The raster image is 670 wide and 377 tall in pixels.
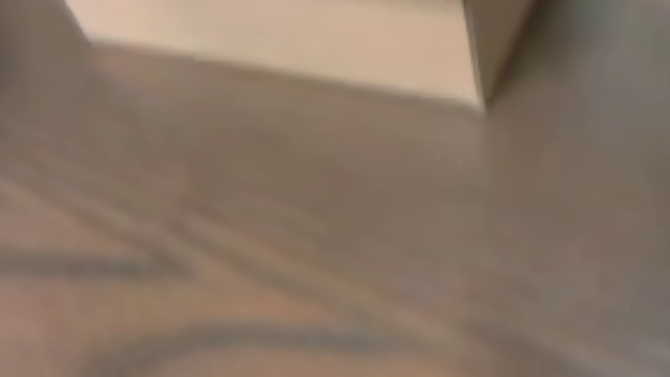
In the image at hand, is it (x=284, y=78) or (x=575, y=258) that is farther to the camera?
(x=284, y=78)

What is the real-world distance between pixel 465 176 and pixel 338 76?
0.229 feet

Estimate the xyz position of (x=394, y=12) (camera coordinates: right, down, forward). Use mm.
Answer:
(21, -60, 260)

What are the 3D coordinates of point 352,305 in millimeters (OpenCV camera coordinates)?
(7, 38, 249)

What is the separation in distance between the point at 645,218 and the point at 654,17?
10.3 cm

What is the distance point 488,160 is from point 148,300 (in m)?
0.126

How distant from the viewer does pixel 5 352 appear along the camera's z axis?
0.895ft

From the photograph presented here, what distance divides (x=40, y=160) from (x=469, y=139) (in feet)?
0.562

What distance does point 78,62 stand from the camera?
36.4cm

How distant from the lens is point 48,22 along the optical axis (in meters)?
0.390

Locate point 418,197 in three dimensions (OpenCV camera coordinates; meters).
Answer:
(0.030, 0.003, 0.269)

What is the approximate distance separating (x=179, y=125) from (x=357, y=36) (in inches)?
3.42

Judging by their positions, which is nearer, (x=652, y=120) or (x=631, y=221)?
(x=631, y=221)

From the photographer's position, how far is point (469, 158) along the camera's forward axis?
27.4cm

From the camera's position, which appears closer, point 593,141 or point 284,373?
point 284,373

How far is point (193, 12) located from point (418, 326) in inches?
6.01

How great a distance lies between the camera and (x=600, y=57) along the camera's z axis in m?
0.289

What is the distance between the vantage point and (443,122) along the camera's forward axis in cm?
28.8

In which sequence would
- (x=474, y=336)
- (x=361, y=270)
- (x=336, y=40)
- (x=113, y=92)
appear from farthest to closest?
(x=113, y=92) → (x=336, y=40) → (x=361, y=270) → (x=474, y=336)

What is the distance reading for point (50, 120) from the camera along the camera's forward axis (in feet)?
1.124

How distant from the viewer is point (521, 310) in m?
0.232

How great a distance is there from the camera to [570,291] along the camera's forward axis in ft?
0.756

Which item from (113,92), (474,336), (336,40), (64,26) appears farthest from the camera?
(64,26)
